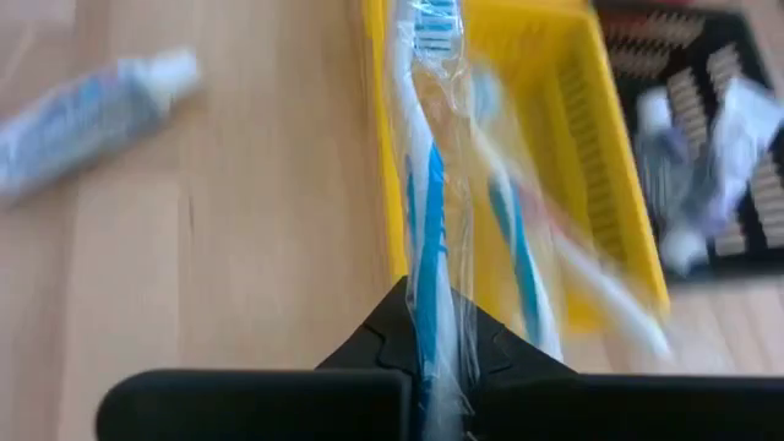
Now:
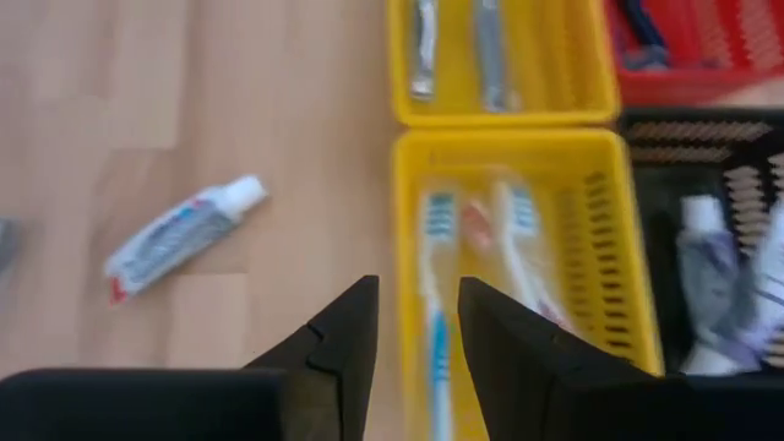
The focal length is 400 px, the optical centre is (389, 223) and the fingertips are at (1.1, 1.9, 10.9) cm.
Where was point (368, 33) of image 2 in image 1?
out of view
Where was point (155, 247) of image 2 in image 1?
[50, 128]
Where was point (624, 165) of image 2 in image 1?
[601, 47]
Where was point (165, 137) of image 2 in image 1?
[58, 9]
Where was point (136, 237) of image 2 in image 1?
[22, 114]
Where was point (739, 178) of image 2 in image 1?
[681, 84]
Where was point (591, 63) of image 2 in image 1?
out of view
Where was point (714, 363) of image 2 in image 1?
[685, 238]
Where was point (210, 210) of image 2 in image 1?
[127, 84]
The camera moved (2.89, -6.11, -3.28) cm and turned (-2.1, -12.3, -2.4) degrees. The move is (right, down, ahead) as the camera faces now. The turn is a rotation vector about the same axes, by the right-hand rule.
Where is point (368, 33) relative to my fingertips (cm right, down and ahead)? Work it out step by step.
Match in image 1: out of view, so can't triangulate
Estimated depth ≈ 26.7 cm
Right of the camera = (x − centre x) × depth ÷ focal length = (368 − 389) × 26.7 ÷ 400 = -1.4 cm
Down from the camera = (y − centre y) × depth ÷ focal length = (33 − 223) × 26.7 ÷ 400 = -12.7 cm
Offset = (right, down, depth) − fingertips = (-1.4, -12.7, 26.7) − (1.1, 1.9, 10.9) = (-2.5, -14.6, 15.8) cm
Between the fingers? no
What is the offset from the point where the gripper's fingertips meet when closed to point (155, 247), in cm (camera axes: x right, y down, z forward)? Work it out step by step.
Match in image 1: (50, 128)
Lens distortion: small
With the camera's turn undone = (50, 128) rotated by (2.1, 12.3, 2.4) degrees = (178, 116)
Shift in y = 116 − 247 = -131 px
Pixels from centre = 116 − 223 = -107 px
Depth = (focal length × move down − pixels from centre × move ahead) ÷ shift = (400 × (-6.11) − (-107) × (-3.28)) ÷ (-131) = (-2444 − 350.96) ÷ (-131) = -2794.96 ÷ (-131) = 21.3 cm
Right of the camera = (x − centre x) × depth ÷ focal length = (155 − 389) × 21.3 ÷ 400 = -12.5 cm
Down from the camera = (y − centre y) × depth ÷ focal length = (247 − 223) × 21.3 ÷ 400 = 1.3 cm
Offset = (right, down, depth) − fingertips = (-12.5, 1.3, 21.3) − (1.1, 1.9, 10.9) = (-13.6, -0.6, 10.4) cm
Between the fingers? no
